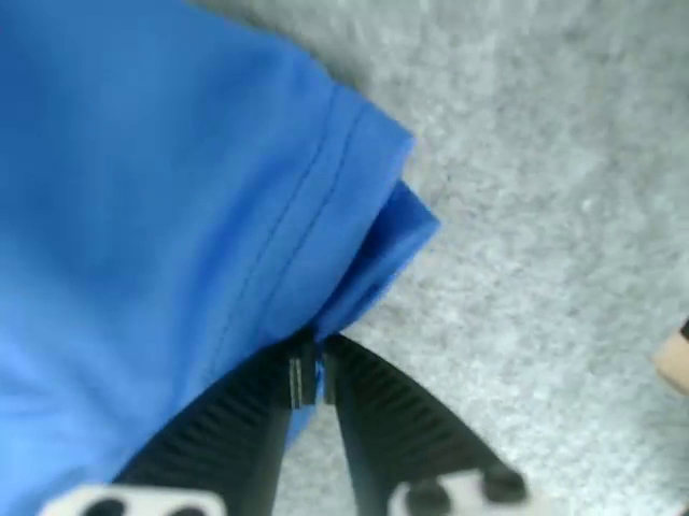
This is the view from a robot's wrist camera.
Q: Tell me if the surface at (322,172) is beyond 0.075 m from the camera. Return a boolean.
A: True
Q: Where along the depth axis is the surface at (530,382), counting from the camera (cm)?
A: 14.7 cm
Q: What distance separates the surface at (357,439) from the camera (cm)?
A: 9.5 cm
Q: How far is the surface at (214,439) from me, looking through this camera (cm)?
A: 9.1 cm
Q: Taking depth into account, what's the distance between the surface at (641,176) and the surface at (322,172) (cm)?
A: 7.3 cm
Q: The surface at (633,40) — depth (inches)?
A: 3.8 in
